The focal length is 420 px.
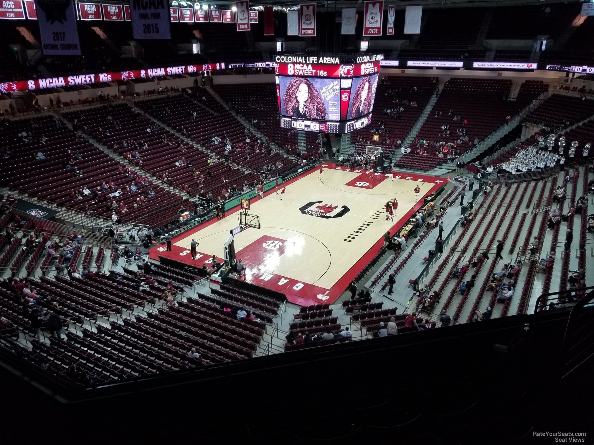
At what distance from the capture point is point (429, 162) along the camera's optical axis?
115 ft

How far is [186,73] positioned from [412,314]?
34.6m

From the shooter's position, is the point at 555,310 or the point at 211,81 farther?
the point at 211,81

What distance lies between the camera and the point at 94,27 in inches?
1417

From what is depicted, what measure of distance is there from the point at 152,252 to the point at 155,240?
1.36 m

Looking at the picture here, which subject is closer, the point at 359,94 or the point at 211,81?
the point at 359,94

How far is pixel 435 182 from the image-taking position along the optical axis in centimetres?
3173

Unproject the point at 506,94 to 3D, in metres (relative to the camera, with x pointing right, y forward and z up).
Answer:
(19.12, 37.97, 11.72)

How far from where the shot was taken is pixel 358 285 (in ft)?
58.2

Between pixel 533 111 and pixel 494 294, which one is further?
pixel 533 111

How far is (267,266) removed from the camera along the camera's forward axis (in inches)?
771

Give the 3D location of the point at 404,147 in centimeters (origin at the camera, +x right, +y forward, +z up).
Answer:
(972, 3775, 686)

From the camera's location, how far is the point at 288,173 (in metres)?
33.5

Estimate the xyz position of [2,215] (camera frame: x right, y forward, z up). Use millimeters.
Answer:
(-14078, 19875, 317)

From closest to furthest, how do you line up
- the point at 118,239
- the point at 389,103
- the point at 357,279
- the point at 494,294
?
1. the point at 494,294
2. the point at 357,279
3. the point at 118,239
4. the point at 389,103

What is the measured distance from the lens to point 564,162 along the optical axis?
2534 centimetres

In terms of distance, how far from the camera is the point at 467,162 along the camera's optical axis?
33781mm

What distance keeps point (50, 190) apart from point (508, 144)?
33129 millimetres

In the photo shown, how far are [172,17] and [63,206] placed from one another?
49.3 feet

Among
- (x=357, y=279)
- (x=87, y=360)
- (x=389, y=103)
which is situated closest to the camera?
(x=87, y=360)

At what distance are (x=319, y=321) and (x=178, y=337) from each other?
4.66 metres

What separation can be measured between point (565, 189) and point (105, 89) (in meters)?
33.5

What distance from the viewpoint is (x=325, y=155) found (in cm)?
3884
